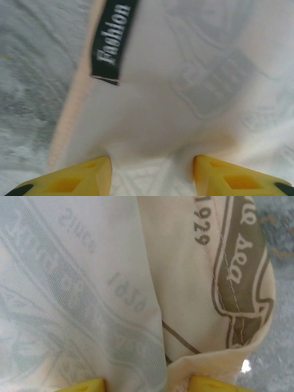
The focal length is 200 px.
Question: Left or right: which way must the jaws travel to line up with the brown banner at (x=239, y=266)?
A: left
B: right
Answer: B

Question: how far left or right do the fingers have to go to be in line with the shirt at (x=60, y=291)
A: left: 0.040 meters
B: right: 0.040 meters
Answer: A

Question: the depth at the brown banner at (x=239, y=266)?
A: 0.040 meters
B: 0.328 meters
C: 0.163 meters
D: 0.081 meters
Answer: D

